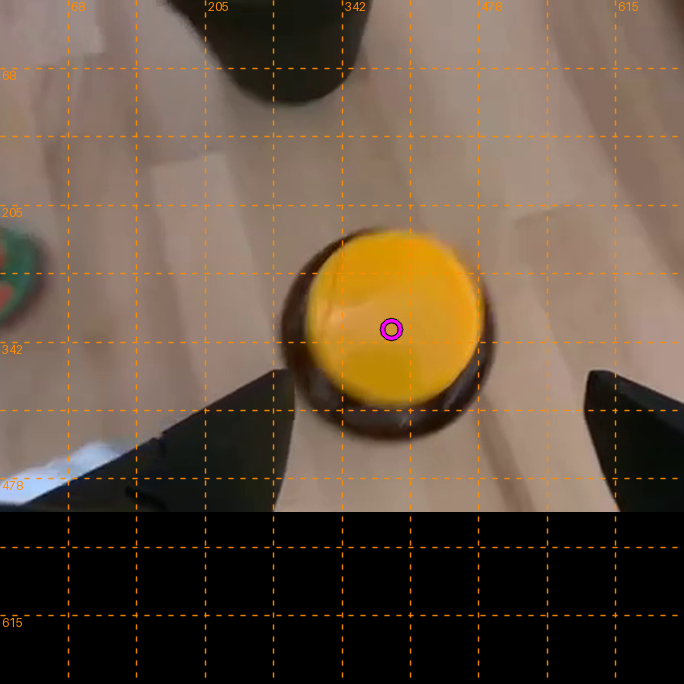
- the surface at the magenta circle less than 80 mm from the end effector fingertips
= Yep.
